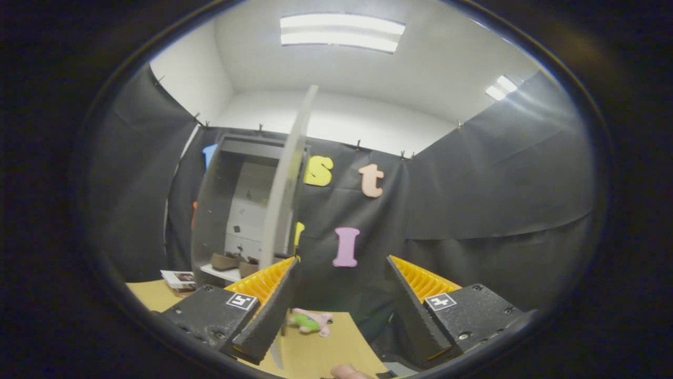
**Question:** Estimate the camera's range to the surface at (437, 119).
**Answer:** 1942 mm.

**Question:** Is the surface at (414, 255) further away from the camera than the surface at (302, 85)? (Y/N)
**Answer:** N.

**Question:** Say the depth of the cabinet at (236, 210).
**Answer:** 752 mm.

**Question:** Can you tell how far the surface at (247, 132) is from the camera?
**Answer:** 1045 mm.

**Question:** Identify the one closer to the camera: the surface at (446, 118) or the surface at (357, 250).
**Answer:** The surface at (357, 250).

**Question:** How far does the surface at (378, 178) lie from the point of view of this shot?
**Answer:** 1247 mm.

**Question:** So how far is the surface at (414, 255) from the cabinet at (236, 210)?
**Answer:** 1095 mm.

